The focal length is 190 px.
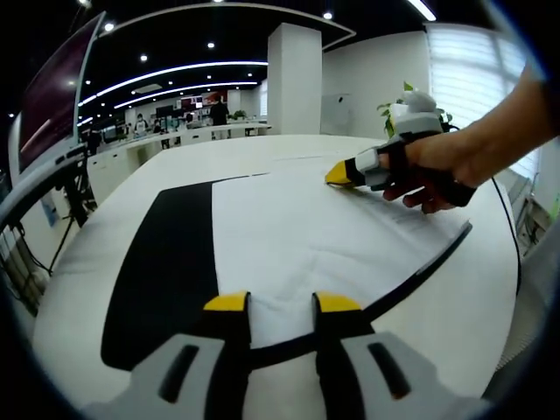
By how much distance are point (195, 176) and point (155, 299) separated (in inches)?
12.20

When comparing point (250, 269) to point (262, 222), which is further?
point (262, 222)

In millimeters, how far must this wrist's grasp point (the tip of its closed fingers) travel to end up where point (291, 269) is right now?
29

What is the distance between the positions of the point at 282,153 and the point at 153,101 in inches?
284.02

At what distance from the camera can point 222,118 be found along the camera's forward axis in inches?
150.76

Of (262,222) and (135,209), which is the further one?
(135,209)

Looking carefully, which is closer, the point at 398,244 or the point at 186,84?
the point at 398,244

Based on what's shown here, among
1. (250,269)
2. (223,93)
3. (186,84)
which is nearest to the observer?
(250,269)

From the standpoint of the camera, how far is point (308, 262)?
149mm

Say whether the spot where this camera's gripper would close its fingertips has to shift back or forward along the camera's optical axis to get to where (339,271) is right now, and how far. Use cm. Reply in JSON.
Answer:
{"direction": "forward", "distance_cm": 2.2}

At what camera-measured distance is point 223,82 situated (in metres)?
5.25

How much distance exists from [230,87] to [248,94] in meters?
0.76

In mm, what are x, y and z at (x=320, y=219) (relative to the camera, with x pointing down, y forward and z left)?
(11, 206, -44)

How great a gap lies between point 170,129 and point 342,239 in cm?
574.2

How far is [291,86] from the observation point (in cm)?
234.1

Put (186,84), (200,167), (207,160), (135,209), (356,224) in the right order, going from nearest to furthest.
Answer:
(356,224), (135,209), (200,167), (207,160), (186,84)

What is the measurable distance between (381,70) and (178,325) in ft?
11.12

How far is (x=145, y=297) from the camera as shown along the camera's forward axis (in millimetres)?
107

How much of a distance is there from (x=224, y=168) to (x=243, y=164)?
1.88 inches

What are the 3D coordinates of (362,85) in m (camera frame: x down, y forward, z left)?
(-2.146, 2.425, -1.392)

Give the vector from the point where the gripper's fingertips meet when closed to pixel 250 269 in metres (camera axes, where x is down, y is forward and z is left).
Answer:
(-0.010, 0.029, 0.029)

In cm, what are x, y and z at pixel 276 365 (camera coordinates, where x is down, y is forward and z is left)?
(8.9, 7.7, 0.3)

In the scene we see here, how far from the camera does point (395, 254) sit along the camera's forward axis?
147 mm

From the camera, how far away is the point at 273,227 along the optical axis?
0.639 feet

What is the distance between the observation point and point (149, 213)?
0.23 meters

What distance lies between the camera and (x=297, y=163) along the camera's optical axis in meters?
0.44

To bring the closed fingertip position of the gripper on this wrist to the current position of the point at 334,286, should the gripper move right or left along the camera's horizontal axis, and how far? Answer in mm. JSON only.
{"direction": "right", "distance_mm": 36}
